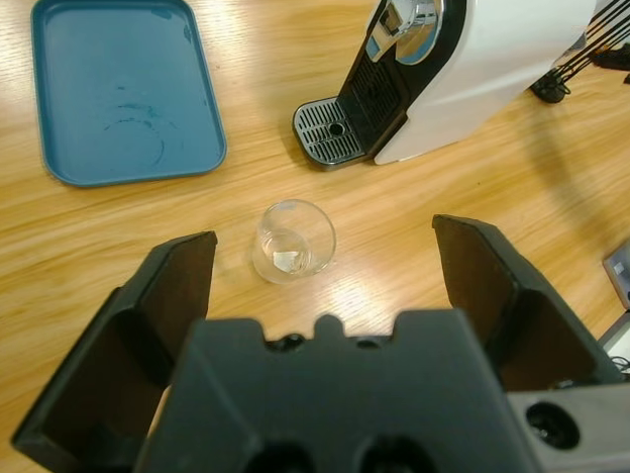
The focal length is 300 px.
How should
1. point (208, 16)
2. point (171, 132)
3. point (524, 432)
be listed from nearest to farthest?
point (524, 432), point (171, 132), point (208, 16)

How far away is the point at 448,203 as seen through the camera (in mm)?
435

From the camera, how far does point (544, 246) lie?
0.470 meters

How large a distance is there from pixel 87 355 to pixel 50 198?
31.2 cm

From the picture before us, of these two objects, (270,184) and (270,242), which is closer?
(270,242)

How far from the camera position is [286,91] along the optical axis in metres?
0.403

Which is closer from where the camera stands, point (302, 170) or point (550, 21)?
point (550, 21)

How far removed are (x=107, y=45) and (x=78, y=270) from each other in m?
0.253

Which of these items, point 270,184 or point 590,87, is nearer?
point 270,184

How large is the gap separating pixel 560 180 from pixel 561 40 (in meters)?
0.318

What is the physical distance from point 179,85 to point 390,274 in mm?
336

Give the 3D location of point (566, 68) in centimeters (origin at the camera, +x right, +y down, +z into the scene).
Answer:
(47.0, -31.4, 55.8)

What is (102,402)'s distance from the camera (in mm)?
64

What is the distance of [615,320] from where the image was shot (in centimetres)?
47.6

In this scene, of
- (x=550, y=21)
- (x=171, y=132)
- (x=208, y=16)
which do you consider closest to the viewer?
(x=550, y=21)

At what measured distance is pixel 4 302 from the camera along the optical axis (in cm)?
25.6

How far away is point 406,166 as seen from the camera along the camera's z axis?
0.430 metres

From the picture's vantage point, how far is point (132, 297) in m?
0.075

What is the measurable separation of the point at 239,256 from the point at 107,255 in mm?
123

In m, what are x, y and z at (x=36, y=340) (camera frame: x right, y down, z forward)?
(-0.243, 0.090, 0.256)

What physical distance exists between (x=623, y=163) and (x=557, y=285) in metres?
0.378

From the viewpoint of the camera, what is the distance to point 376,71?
0.317 meters

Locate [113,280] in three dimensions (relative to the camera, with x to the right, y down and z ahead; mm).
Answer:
(-192, 42, 286)
